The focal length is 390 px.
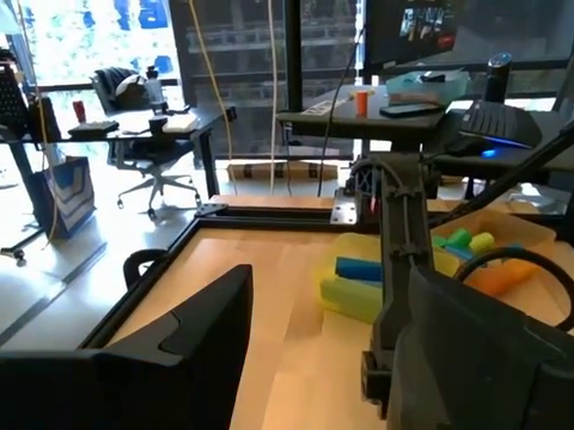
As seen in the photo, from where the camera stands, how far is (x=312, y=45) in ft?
10.264

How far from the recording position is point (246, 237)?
774mm

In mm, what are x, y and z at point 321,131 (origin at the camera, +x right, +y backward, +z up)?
(100, -1138, 243)

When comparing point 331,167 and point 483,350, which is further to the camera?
point 331,167

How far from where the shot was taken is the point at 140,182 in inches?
132.32

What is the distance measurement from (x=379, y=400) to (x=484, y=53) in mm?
3497

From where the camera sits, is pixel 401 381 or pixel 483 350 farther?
pixel 401 381

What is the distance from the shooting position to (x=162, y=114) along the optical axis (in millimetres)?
2251

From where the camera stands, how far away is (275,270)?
66.1 centimetres

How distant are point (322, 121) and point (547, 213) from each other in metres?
0.613

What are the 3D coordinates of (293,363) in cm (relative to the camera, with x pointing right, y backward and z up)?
(0.8, -47.4, -18.3)

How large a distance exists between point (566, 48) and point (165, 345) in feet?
12.623

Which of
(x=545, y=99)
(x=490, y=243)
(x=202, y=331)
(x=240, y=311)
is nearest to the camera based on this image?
(x=202, y=331)

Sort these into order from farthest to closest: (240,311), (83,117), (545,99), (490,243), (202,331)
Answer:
(545,99)
(83,117)
(490,243)
(240,311)
(202,331)

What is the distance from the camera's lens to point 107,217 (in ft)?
9.979

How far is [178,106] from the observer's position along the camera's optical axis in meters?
2.606

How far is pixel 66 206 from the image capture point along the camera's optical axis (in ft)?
9.005

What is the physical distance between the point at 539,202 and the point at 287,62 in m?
0.713

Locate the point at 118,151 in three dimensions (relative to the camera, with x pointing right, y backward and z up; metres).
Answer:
(-1.270, -2.919, 0.483)

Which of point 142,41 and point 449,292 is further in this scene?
point 142,41

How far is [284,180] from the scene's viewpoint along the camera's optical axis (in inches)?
134.70

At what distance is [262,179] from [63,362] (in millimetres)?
3492

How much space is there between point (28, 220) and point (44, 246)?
21.04 inches
